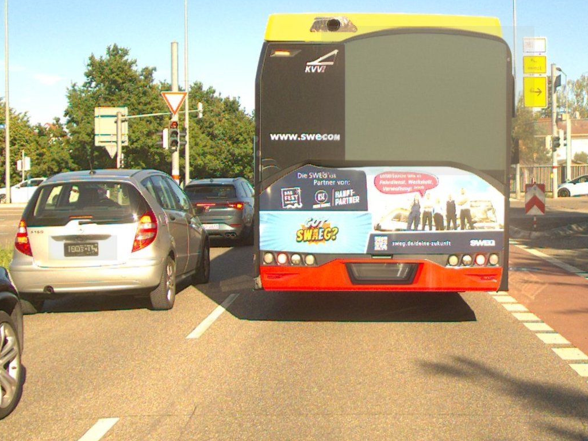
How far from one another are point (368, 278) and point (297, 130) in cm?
153

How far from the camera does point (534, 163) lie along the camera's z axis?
6450 cm

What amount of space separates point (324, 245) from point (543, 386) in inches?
114

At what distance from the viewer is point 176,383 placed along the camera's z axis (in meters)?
7.10

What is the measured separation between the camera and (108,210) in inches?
421

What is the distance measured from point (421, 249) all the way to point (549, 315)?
2.12 m

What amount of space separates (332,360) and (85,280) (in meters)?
3.80

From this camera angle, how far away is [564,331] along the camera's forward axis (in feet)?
29.8

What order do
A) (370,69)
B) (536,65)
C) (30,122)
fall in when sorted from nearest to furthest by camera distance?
(370,69) → (536,65) → (30,122)

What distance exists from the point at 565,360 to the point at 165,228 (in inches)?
193

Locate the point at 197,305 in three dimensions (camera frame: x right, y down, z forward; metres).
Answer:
(-1.15, 0.97, 11.35)

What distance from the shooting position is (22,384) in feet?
21.4

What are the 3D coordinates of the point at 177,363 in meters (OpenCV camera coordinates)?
(-0.95, 1.11, 7.82)

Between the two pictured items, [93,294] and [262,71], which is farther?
[93,294]

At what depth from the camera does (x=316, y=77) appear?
29.5ft

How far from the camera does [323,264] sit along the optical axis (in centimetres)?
903

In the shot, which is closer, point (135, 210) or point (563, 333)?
point (563, 333)

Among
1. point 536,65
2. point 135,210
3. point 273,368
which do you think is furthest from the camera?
point 536,65

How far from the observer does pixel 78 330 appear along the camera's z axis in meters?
9.79

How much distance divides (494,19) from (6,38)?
1581 inches

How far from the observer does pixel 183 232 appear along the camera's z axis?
11.5 metres

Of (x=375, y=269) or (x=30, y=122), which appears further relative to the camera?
(x=30, y=122)

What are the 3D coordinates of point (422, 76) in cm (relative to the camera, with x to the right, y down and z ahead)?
(124, -132, 887)
